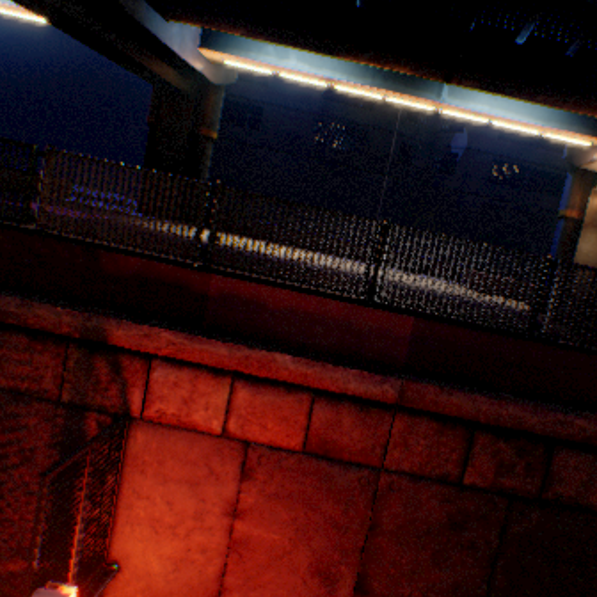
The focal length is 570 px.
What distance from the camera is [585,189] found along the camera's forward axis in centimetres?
2736

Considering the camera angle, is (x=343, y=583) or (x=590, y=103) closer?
(x=343, y=583)

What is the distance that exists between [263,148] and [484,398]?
35.3 metres

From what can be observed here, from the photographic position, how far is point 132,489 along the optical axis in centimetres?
906

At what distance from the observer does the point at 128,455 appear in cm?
900

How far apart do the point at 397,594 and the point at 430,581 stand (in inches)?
22.1

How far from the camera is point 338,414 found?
8.37 meters

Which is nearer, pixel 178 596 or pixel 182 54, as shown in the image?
pixel 178 596

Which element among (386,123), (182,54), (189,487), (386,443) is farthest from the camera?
(386,123)

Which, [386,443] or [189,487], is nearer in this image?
[386,443]

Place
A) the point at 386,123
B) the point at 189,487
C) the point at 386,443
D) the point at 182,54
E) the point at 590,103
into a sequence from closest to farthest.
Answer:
the point at 386,443
the point at 189,487
the point at 590,103
the point at 182,54
the point at 386,123

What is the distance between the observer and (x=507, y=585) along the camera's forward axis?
832 centimetres

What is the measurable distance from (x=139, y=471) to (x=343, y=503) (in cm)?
309

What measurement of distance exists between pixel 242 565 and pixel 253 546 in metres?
0.37

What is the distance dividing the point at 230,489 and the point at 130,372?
2.28 metres

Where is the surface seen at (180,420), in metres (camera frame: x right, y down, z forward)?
(-1.65, 1.80, 8.77)

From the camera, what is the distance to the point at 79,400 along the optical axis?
29.4 feet

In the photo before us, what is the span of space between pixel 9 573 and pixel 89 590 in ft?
6.05

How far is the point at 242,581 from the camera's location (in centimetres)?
902

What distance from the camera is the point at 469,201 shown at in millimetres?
38842

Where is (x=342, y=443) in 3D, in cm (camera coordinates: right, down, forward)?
(70, 215, 842)

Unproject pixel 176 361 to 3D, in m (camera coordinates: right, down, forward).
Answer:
(-1.68, 0.92, 8.66)

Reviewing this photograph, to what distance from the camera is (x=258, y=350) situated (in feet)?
27.1
